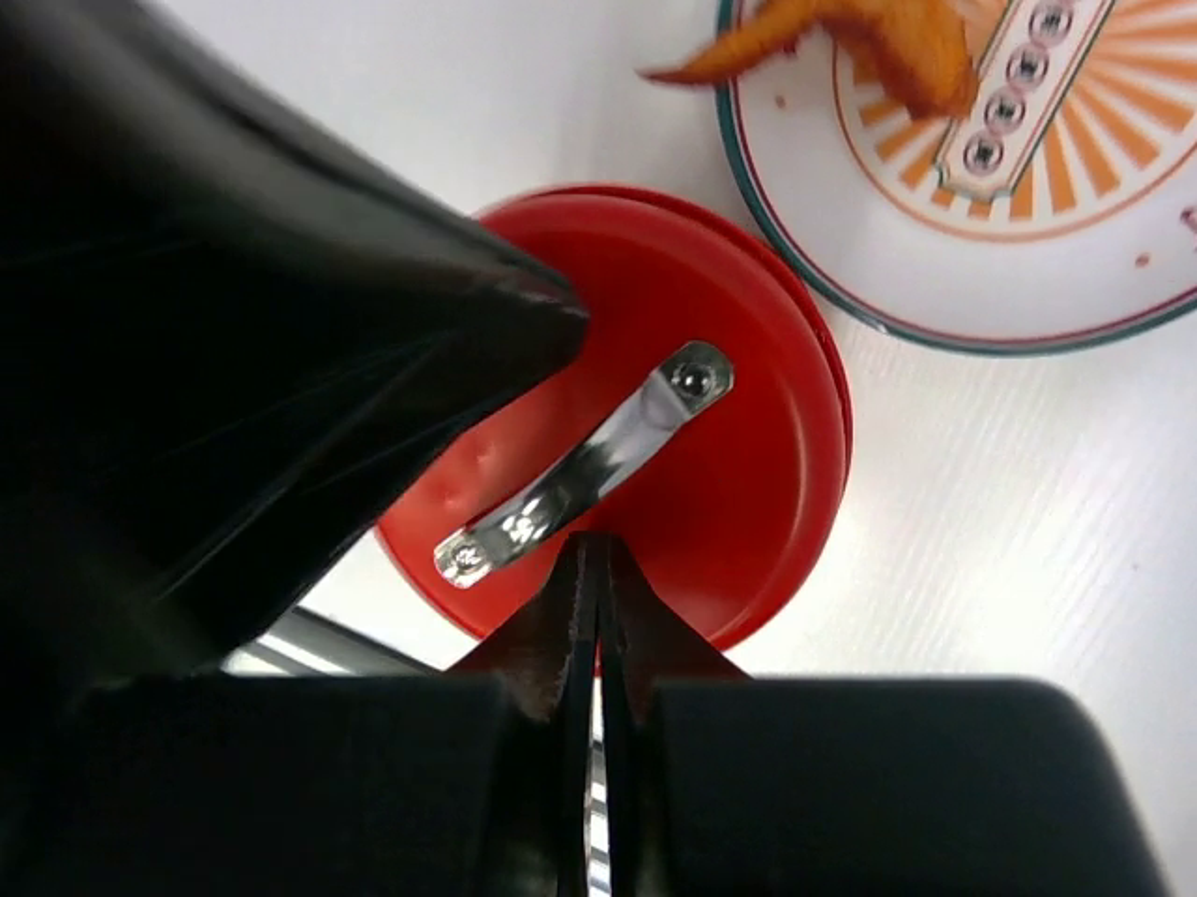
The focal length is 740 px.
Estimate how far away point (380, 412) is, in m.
0.100
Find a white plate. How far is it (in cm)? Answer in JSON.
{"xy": [1033, 232], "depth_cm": 25.2}
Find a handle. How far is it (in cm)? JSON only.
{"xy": [696, 374], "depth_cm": 13.6}
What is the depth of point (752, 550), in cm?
14.8
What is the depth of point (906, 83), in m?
0.232
